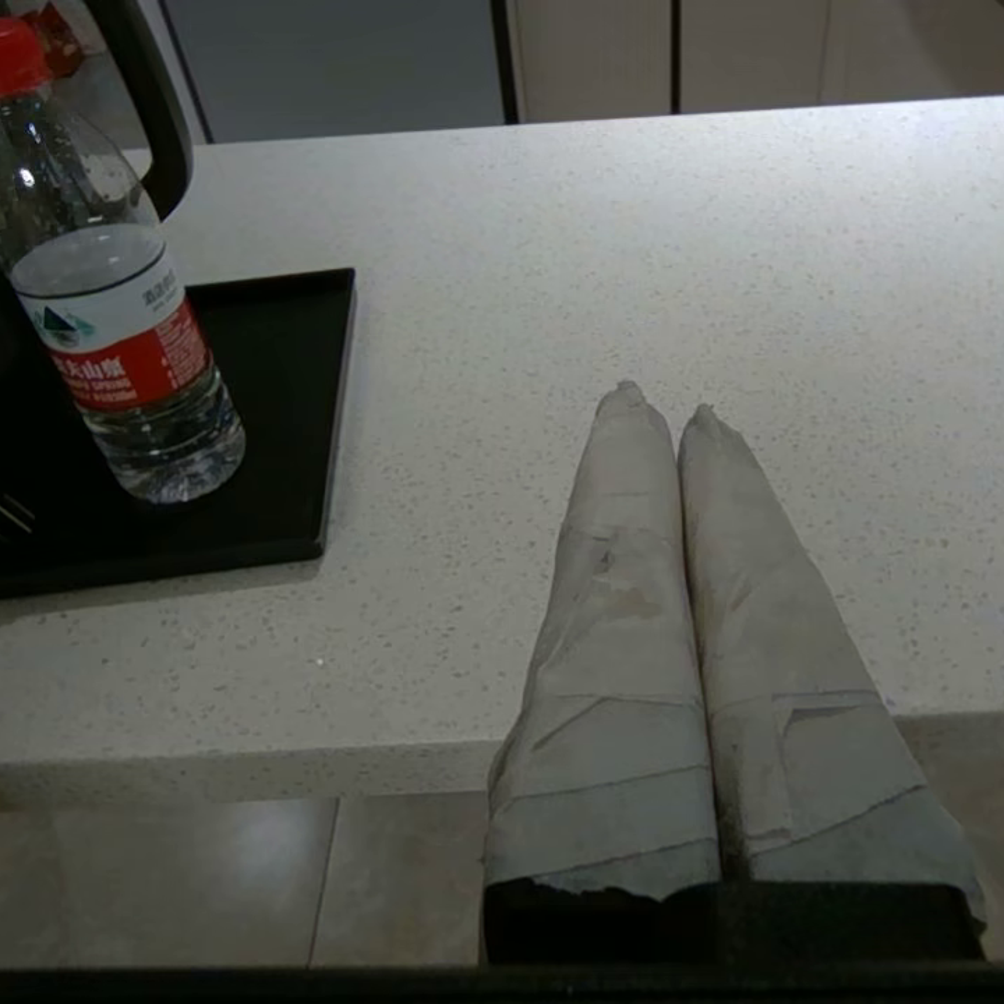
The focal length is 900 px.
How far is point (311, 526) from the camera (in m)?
0.417
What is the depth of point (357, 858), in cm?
119.4
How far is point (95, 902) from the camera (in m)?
1.175
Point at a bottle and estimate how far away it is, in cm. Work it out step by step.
Position in the image: (63, 204)
Endpoints: (17, 292), (157, 217)
Span in pixels = √((157 − 17)² + (292 − 217)²) = 159 px
Physical span ≈ 6.4 cm
Depth = focal length × physical span ÷ span in pixels = 900 × 6.4 ÷ 159 = 36.2 cm
